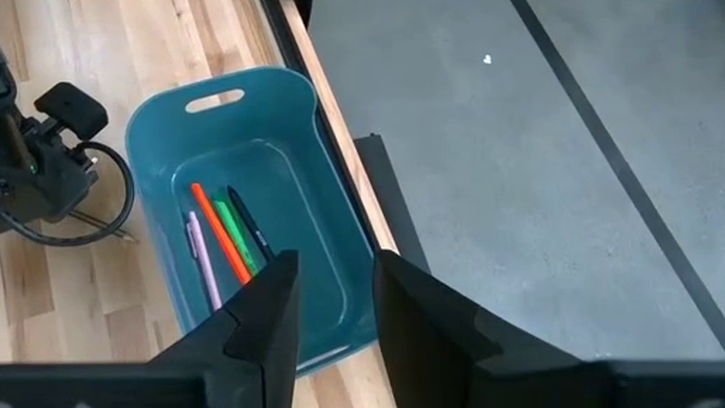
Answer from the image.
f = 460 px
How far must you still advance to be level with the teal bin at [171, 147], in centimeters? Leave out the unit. 38.1
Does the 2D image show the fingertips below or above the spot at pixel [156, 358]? above
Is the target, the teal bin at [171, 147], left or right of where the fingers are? left
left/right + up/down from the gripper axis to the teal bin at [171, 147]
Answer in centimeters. left 14.8, down 7.2
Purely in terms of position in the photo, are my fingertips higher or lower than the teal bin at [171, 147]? lower
